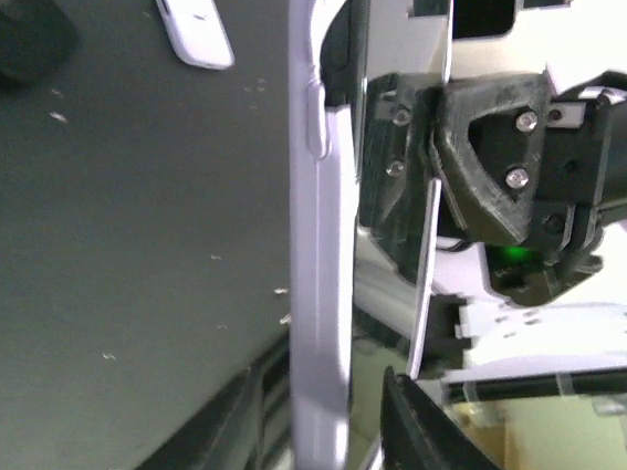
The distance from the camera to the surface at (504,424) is 288.2 cm.
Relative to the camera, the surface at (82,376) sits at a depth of 26.0 cm.
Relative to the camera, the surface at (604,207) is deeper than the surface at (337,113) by 17.5 cm.
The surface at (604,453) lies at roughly 255.9 cm from the camera.
